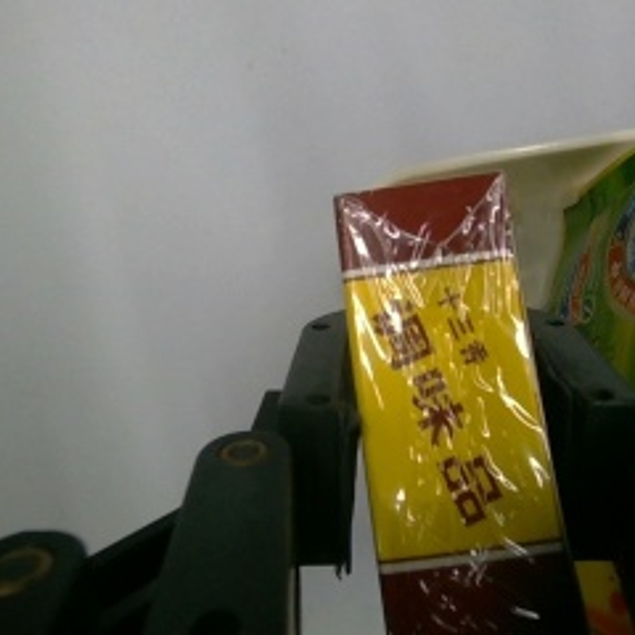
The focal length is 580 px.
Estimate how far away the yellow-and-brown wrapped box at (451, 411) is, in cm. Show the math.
Actual size ~ 2.5 cm
Edges: (360, 424), (541, 400)
Apparent size = sqrt((541 - 360)**2 + (424 - 400)**2) = 183 px
Depth = focal length * actual size / apparent size = 580 * 2.5 / 183 = 7.9 cm
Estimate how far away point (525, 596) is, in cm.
7.3
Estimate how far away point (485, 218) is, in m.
0.082
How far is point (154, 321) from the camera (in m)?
0.199
